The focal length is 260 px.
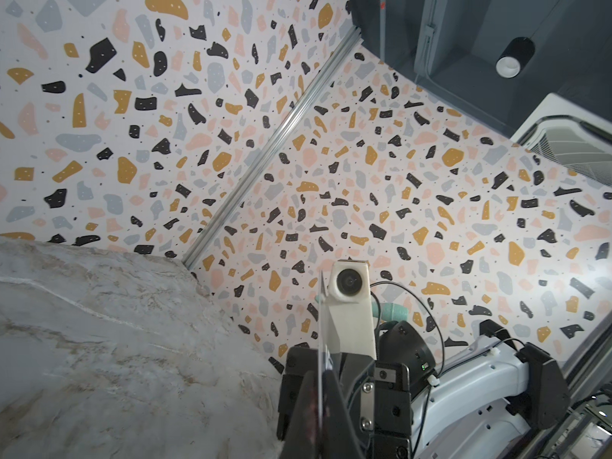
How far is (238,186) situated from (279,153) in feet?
0.569

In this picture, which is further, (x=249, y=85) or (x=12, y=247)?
(x=249, y=85)

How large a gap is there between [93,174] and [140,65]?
0.730 ft

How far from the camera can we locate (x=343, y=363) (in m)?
0.188

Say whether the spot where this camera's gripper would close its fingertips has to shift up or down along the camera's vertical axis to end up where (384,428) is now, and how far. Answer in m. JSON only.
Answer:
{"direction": "down", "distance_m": 0.084}

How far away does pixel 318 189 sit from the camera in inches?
33.63

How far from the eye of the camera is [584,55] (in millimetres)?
1831

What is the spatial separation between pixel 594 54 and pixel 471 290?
91.37 inches

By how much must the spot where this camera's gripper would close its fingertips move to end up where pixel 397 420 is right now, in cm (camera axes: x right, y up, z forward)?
(6.5, -7.9, 9.4)

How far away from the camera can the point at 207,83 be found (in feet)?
2.041

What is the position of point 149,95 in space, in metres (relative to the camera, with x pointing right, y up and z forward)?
(-0.311, 0.249, 0.546)

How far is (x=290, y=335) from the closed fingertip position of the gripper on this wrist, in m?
0.746

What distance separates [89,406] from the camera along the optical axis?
13.22 inches

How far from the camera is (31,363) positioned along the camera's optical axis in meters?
0.335

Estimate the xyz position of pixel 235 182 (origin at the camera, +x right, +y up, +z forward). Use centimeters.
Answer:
(-23.1, 14.2, 87.9)

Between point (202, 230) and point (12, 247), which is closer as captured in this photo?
point (12, 247)

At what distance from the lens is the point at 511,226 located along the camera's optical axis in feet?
2.317

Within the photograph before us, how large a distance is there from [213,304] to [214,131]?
17.82 inches

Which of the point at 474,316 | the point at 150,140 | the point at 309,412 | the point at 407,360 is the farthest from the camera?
the point at 474,316

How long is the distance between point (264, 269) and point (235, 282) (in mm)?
110

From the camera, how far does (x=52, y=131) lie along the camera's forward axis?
46.6 centimetres

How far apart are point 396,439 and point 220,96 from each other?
71.8 centimetres

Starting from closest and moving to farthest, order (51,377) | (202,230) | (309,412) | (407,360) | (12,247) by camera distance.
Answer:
(309,412), (407,360), (51,377), (12,247), (202,230)

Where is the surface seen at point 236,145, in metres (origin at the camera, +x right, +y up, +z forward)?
(-0.205, 0.231, 0.790)

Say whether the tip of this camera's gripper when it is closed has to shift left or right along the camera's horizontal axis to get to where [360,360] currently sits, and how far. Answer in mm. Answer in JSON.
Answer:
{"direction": "right", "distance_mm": 37}

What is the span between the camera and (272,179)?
0.895 metres

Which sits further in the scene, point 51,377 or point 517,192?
point 517,192
